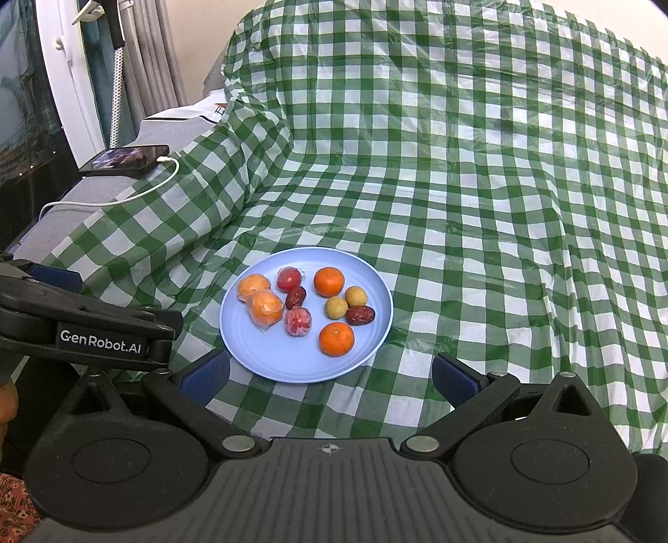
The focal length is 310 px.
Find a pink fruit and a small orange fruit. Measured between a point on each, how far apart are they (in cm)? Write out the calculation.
Pink fruit: pixel (297, 317), depth ≈ 33.6 cm
Small orange fruit: pixel (337, 336), depth ≈ 31.7 cm
Gap in the image plane ≈ 4.6 cm
Depth gap = 33.6 - 31.7 = 1.9 cm
Distance = sqrt(gap in the image plane^2 + depth gap^2) = sqrt(4.6^2 + 1.9^2) = 5.0 cm
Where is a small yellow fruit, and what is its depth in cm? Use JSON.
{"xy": [335, 306], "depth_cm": 35.3}
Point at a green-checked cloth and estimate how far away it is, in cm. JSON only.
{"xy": [483, 149], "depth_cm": 54.2}
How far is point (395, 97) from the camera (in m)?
0.56
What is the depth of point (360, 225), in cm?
49.1
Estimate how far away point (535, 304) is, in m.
0.35
